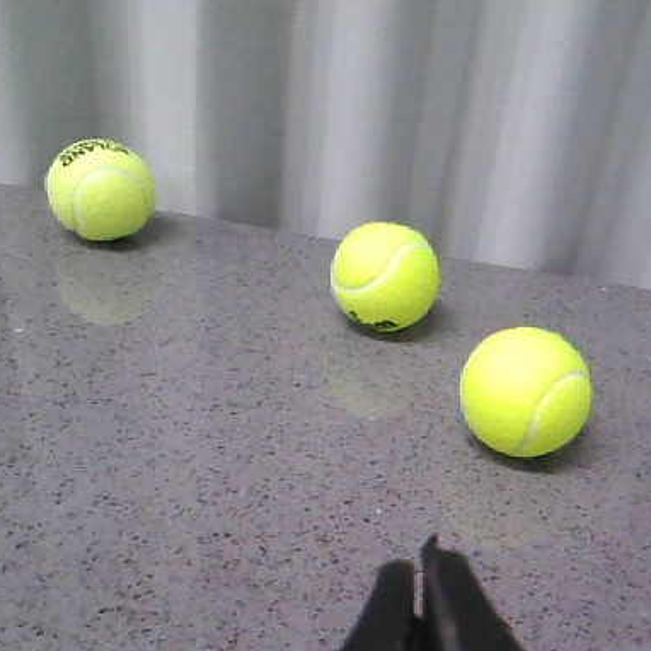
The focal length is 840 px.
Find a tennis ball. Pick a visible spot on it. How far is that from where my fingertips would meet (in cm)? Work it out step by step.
Where the fingertips would meet: pixel (430, 619), depth ≈ 11.7 cm
Tennis ball: pixel (101, 188), depth ≈ 54.0 cm
Ahead = object depth - fingertip depth = 54.0 - 11.7 = 42.3 cm
Right of the fingertips ≈ -19.9 cm
Down from the fingertips ≈ -16.0 cm
Straight-line distance = sqrt(ahead^2 + right^2 + down^2) = sqrt(42.3^2 + (-19.9)^2 + (-16.0)^2) = 49.4 cm
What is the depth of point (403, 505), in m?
0.39
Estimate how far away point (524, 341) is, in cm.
41.2
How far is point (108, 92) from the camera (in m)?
0.63
